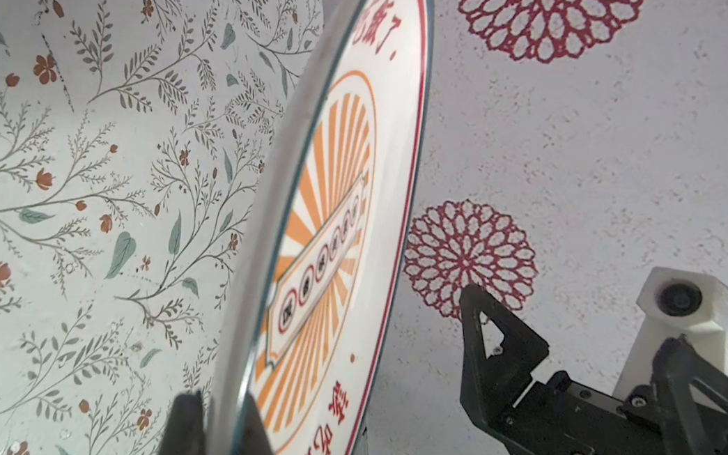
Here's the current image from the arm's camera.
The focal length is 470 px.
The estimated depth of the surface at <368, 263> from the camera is 21.6 centimetres.
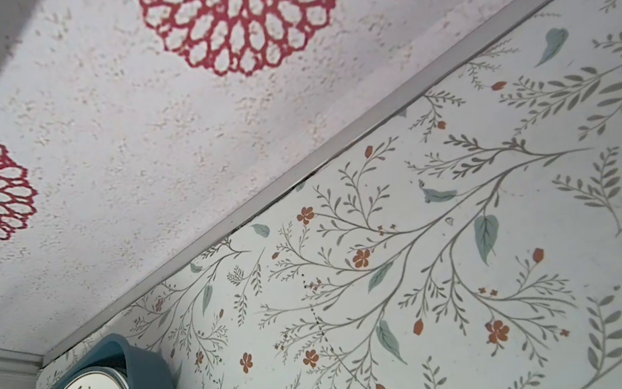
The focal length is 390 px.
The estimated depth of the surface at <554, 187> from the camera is 28.8 centimetres.
